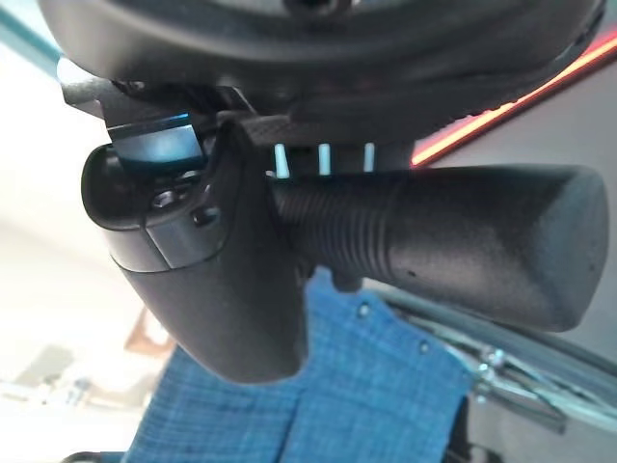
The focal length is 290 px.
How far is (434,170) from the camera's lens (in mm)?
64

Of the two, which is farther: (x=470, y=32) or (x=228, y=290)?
(x=228, y=290)

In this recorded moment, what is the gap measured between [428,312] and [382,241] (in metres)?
0.225

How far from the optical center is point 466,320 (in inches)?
10.78

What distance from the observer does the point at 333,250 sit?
0.238 feet

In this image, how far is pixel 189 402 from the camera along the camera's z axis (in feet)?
0.432

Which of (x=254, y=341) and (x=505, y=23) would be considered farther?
(x=254, y=341)

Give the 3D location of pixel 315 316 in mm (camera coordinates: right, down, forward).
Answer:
(5, 49, 185)

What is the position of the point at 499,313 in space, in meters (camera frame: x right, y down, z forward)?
(0.038, 0.015, 0.058)

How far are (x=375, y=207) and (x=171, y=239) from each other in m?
0.043

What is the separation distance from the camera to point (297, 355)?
86mm

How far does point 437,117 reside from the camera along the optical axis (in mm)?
60

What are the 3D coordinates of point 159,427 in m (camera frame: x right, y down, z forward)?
(-0.065, 0.082, 0.126)

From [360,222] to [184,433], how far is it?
0.133 metres

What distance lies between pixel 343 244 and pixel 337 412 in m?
0.174

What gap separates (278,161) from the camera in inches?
3.69

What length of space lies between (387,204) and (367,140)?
18 millimetres

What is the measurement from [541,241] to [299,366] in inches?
2.71

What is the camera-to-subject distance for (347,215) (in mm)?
69

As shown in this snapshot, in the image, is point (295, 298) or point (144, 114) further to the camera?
point (295, 298)

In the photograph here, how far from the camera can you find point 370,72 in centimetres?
4.8
